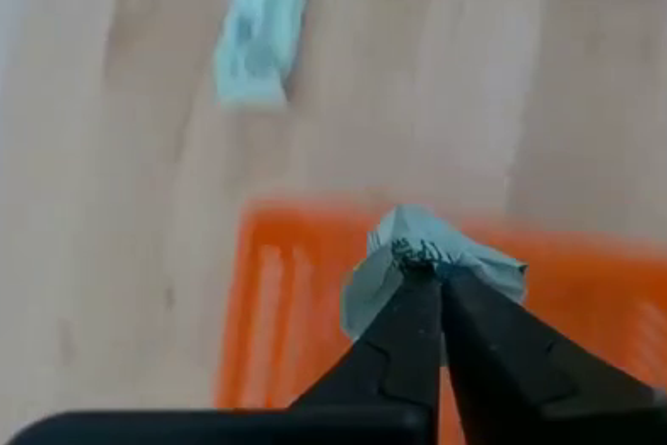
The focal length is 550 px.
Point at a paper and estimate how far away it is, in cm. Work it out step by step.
Location: (262, 29)
Endpoints: (223, 32), (297, 45)
Span in the image = sqrt((297 - 223)**2 + (45 - 32)**2) = 75 px
Actual span ~ 3.3 cm
Distance = focal length * actual span / span in the image = 550 * 3.3 / 75 = 24.2 cm
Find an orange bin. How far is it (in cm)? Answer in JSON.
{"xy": [649, 304], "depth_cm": 19.4}
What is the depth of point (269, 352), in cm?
19.4
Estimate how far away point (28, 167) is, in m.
0.242
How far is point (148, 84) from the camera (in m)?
0.238
